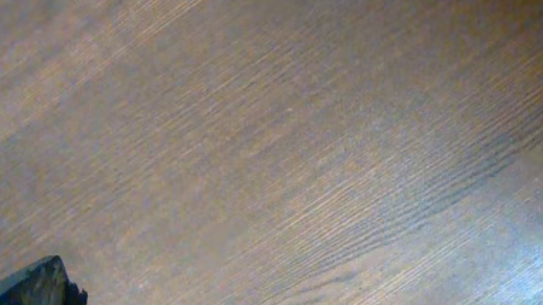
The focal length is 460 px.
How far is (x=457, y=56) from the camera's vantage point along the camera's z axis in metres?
0.390

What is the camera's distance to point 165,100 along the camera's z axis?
0.411 meters

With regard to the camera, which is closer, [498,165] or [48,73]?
[498,165]

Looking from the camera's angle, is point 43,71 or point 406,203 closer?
point 406,203

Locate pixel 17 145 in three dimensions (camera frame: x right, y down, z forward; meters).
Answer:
(-0.227, -0.007, 0.421)

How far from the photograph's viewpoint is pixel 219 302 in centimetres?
40.6

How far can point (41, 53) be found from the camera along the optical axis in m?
0.419

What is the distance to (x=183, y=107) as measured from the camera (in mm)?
409

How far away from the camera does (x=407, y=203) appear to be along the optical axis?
0.394m

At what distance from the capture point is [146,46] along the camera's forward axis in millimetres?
412

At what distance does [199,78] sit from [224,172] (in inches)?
3.38

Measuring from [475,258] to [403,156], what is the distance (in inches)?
4.11

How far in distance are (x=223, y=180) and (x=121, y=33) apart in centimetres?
16.3

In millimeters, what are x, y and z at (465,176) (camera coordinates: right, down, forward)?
(167, 20, 390)

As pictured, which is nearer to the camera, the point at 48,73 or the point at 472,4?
the point at 472,4

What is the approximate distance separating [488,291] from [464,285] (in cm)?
2.0

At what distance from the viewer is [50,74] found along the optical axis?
419 millimetres

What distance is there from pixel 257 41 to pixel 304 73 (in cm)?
5.0

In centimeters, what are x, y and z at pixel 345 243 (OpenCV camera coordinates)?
(6.3, 7.7, 39.8)

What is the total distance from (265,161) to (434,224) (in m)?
0.154

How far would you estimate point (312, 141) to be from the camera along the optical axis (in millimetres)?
400
